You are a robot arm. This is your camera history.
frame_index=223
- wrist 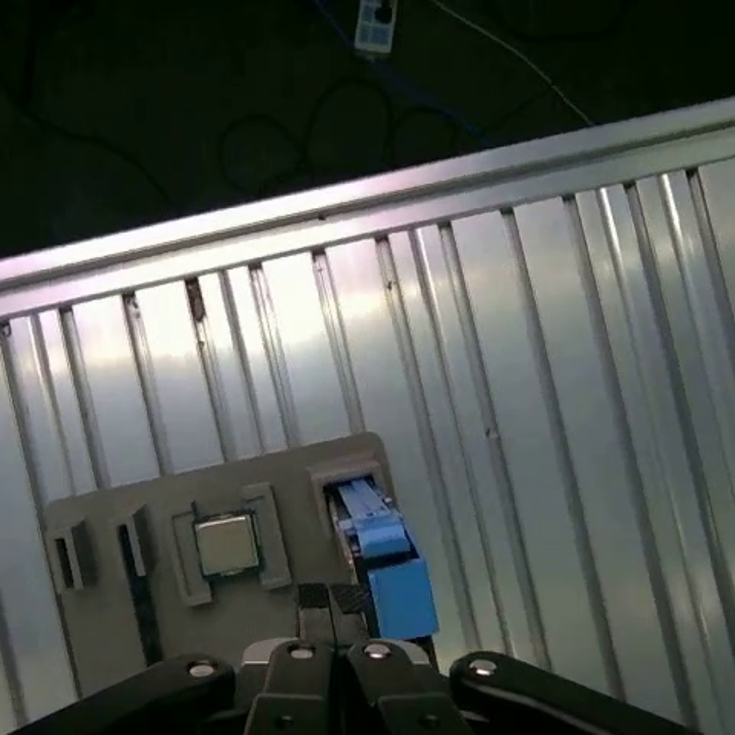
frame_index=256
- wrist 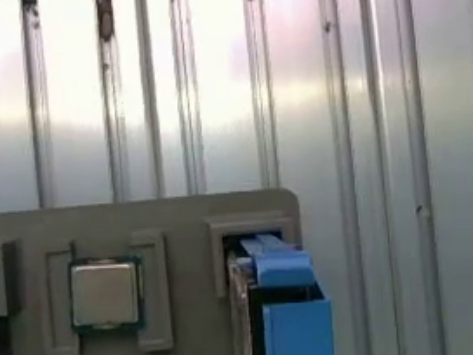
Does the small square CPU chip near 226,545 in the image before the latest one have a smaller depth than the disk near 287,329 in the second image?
no
